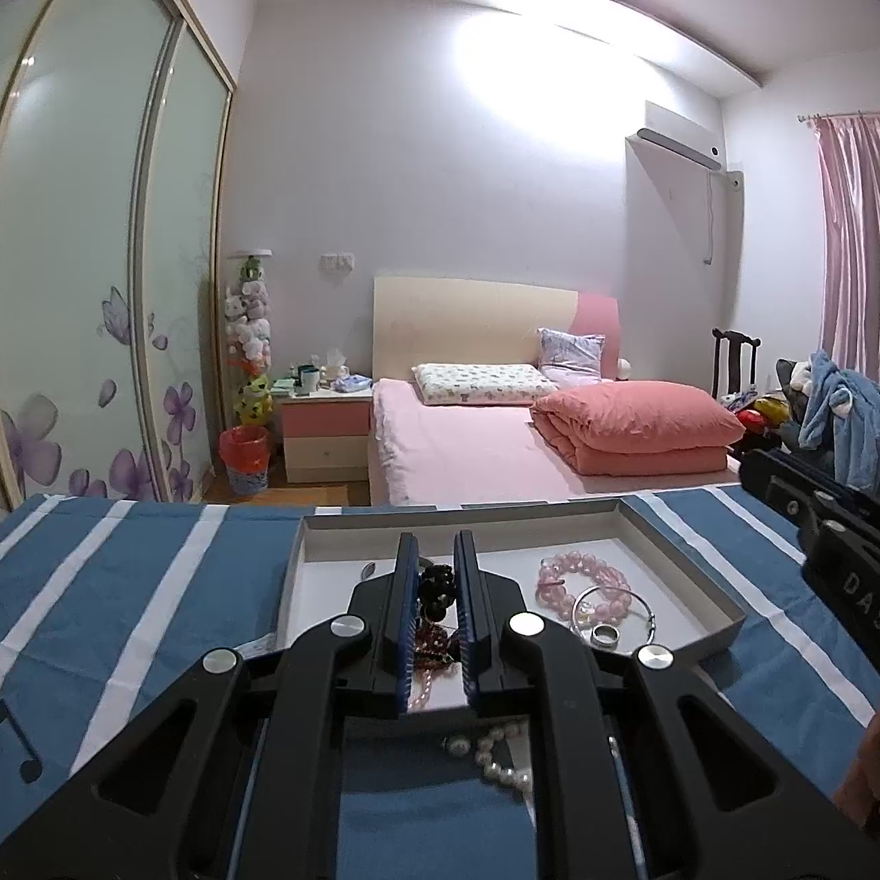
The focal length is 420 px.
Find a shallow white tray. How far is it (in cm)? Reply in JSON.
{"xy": [698, 619], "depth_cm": 27.1}
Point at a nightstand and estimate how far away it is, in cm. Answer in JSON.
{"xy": [326, 426], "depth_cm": 196.7}
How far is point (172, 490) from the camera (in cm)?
149.4
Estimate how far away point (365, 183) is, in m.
1.917
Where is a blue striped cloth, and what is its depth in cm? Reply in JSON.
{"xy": [123, 575], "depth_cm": 28.2}
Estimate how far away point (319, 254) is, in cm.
200.3
